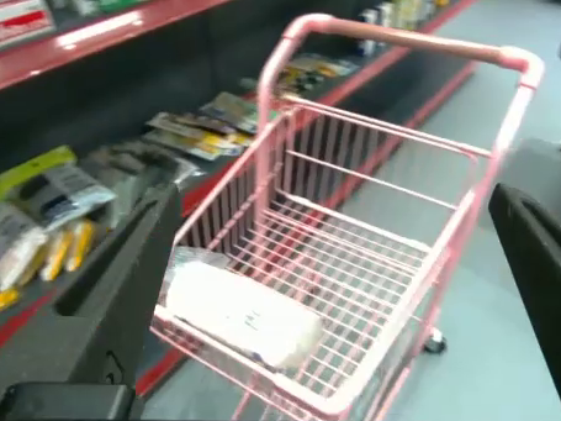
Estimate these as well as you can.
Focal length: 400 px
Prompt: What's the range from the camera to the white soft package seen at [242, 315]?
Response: Estimated at 0.464 m.

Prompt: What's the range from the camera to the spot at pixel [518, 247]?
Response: Estimated at 0.110 m.

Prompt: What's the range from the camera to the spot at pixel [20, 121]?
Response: Estimated at 0.912 m.

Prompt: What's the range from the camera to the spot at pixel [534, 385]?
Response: Estimated at 1.164 m.

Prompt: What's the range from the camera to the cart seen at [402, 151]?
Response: Estimated at 1.877 m.

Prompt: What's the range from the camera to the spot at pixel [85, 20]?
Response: Estimated at 0.672 m.

